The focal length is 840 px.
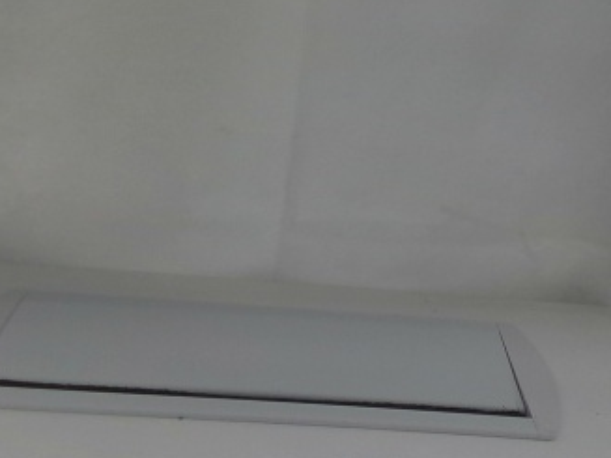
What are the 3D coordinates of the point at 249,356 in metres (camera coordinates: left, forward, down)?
(0.032, 0.493, 0.073)

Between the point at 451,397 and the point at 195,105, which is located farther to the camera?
the point at 195,105

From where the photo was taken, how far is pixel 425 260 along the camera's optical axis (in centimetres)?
58.2

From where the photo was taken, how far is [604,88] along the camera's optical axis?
1.714 feet

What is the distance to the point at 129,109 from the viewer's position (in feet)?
1.761

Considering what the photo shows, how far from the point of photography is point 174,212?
56.8 cm

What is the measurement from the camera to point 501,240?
574 millimetres

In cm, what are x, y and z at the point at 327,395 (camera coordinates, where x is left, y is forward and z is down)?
(-1.2, 46.2, 9.0)

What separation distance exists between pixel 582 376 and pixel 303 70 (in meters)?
0.250

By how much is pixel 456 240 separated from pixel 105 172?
0.777 feet

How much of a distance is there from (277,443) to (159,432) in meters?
0.057

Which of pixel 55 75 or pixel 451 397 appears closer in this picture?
pixel 451 397

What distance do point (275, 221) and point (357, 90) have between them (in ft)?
0.349

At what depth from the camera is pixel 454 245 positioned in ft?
1.892

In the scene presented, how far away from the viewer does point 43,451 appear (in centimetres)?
40.5

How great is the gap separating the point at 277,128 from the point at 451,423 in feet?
0.697

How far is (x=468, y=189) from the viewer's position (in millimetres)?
557

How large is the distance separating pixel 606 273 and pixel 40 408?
0.379 metres

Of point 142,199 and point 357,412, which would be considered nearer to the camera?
point 357,412

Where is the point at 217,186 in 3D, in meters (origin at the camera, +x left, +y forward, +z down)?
(0.057, 0.558, -0.028)

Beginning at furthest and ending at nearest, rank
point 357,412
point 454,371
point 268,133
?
point 268,133 > point 454,371 > point 357,412

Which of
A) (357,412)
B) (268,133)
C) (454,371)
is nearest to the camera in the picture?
(357,412)

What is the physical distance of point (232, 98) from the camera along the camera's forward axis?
1.734 ft
